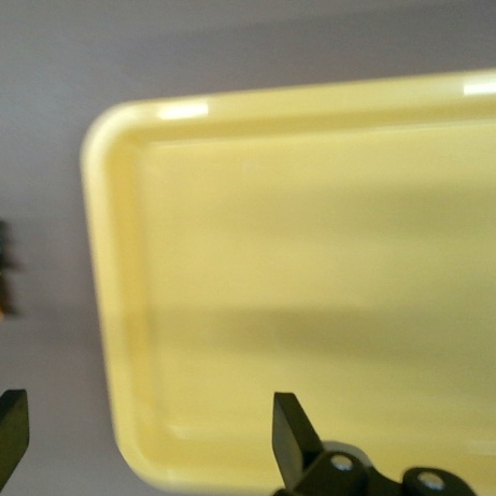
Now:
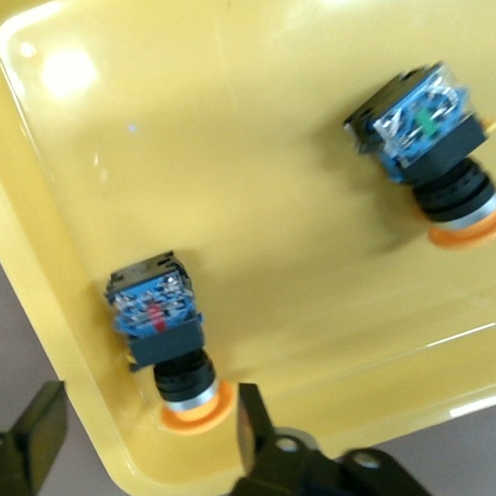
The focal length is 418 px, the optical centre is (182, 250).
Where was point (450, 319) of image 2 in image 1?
[401, 427]
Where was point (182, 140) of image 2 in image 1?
[233, 240]
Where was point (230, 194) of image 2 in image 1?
[255, 283]
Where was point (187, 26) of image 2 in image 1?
[256, 172]
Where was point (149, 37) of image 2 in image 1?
[229, 172]
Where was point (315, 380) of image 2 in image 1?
hidden
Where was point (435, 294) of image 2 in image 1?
[392, 403]
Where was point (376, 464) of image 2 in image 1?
on the gripper
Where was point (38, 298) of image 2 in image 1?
[111, 312]
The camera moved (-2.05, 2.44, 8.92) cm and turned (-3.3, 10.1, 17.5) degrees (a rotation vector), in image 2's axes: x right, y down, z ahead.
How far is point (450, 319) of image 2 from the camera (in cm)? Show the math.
Match in image 1: (401, 427)
Lens distortion: small
With the camera's turn undone = (401, 427) rotated by (3.3, -10.1, -17.5) degrees = (347, 331)
Shift in x = 347 - 450 = -103 px
Pixels from centre = 347 - 182 = 165 px
Depth = (focal length * move right - pixels from centre * move ahead) / shift = (418 * (-2.05) - 165 * 8.92) / (-103) = (-856.9 - 1471.8) / (-103) = -2328.7 / (-103) = 22.6 cm
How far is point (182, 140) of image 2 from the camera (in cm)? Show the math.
Match in image 1: (233, 240)
Lens distortion: small
With the camera's turn undone = (233, 240) rotated by (3.3, -10.1, -17.5) degrees = (151, 213)
Shift in y = 213 - 140 = 73 px
Pixels from centre = 213 - 250 = -37 px
Depth = (focal length * move down - pixels from centre * move ahead) / shift = (418 * 2.44 - (-37) * 8.92) / 73 = (1019.92 - (-330.04)) / 73 = 1349.96 / 73 = 18.5 cm
